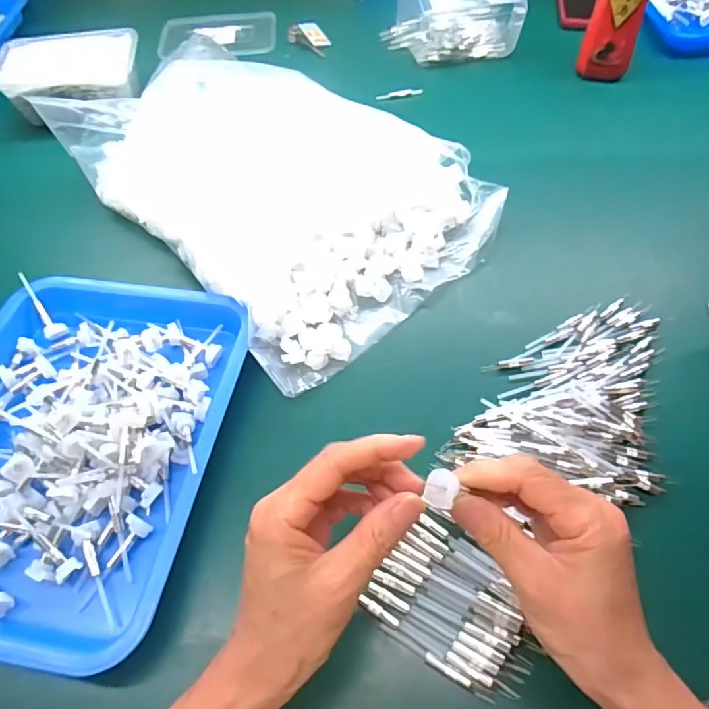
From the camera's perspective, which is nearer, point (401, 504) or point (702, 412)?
point (401, 504)

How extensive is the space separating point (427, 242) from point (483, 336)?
0.109 meters

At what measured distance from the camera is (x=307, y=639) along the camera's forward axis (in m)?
0.237

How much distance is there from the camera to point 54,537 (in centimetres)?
35.3

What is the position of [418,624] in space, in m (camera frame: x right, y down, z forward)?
(0.039, 0.166, 0.326)

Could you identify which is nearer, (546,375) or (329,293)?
(546,375)

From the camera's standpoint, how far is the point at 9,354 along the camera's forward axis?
1.471 ft

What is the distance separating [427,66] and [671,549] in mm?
649

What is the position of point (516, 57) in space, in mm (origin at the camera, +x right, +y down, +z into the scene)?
(227, -415, 743)

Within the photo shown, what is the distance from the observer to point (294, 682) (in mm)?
238

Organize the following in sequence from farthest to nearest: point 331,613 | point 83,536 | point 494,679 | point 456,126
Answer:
point 456,126
point 83,536
point 494,679
point 331,613

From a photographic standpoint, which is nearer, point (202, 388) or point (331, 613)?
point (331, 613)

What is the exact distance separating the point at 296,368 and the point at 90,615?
21.9 cm

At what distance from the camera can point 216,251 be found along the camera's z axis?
1.535ft

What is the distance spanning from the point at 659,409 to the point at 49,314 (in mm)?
520

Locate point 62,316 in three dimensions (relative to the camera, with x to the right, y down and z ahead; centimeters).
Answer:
(-26.4, -3.4, 47.9)

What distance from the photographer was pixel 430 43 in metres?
0.707

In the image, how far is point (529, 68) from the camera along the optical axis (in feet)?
2.458

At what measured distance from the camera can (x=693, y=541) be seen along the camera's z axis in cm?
37.6

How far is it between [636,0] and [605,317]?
1.375 feet

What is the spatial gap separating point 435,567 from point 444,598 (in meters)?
0.019

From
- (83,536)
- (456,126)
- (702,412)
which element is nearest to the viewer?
(83,536)

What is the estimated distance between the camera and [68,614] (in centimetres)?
33.8
